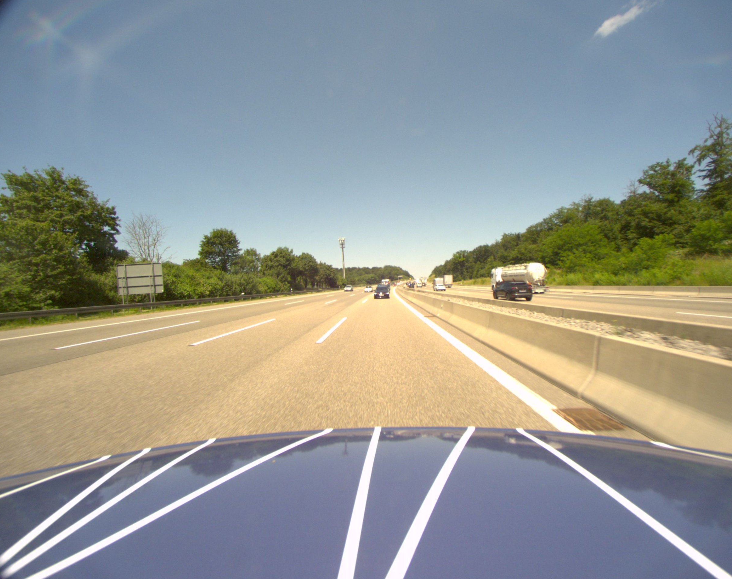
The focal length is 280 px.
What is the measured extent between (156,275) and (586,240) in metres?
70.0

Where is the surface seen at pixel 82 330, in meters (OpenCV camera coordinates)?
(-12.44, 1.81, 12.79)

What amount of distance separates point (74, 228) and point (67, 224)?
0.78 m

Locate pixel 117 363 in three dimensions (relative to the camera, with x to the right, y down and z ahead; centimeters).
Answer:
(-587, 174, 684)

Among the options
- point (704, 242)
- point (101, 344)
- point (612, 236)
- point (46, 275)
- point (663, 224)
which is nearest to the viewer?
point (101, 344)

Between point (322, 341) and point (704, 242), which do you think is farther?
point (704, 242)

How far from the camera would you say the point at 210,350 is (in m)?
7.77

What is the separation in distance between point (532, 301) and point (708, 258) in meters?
29.0

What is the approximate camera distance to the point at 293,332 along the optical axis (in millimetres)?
10476

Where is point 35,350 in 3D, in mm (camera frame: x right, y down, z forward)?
(-9800, 1826, 8725)

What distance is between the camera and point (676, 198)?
56.3 m

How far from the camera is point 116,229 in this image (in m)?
27.9

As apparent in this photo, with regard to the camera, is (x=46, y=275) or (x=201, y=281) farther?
(x=201, y=281)

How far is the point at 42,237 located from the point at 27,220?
638 centimetres

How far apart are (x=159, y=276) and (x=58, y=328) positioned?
9.76 meters

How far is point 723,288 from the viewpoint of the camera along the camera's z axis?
721 inches

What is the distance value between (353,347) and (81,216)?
30.0 m

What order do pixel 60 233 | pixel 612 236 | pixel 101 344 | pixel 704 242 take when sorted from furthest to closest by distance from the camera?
pixel 612 236 > pixel 704 242 > pixel 60 233 > pixel 101 344

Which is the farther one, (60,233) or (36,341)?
(60,233)

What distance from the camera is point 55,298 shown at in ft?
64.6

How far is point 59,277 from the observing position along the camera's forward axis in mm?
20339

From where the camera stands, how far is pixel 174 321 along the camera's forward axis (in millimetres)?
15535

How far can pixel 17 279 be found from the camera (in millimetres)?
18811
